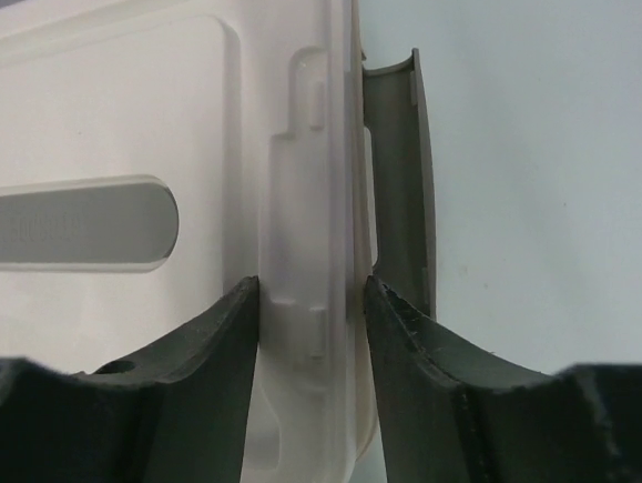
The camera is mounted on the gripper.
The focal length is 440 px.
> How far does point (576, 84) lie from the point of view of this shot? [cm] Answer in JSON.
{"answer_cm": 26.1}
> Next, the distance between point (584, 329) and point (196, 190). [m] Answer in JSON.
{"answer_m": 0.231}
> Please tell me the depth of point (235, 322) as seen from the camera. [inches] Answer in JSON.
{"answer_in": 4.1}
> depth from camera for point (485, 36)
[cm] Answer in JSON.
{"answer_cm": 28.0}
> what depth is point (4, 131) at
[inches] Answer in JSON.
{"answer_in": 8.3}
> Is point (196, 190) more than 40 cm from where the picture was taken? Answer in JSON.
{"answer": false}
